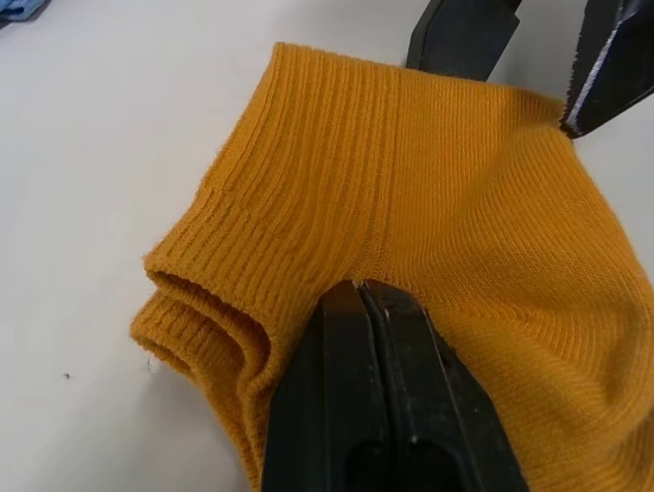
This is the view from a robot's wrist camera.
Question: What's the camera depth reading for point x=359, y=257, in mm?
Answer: ~100 mm

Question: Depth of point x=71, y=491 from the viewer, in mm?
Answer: ~88 mm

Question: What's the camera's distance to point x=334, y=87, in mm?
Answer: ~114 mm

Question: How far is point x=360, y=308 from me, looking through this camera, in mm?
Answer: ~77 mm

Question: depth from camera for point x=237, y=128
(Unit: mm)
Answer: ~98 mm

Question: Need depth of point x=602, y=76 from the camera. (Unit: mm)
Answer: ~88 mm

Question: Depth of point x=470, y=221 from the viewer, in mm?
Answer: ~101 mm

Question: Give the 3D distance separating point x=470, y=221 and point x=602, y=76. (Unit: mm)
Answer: ~36 mm

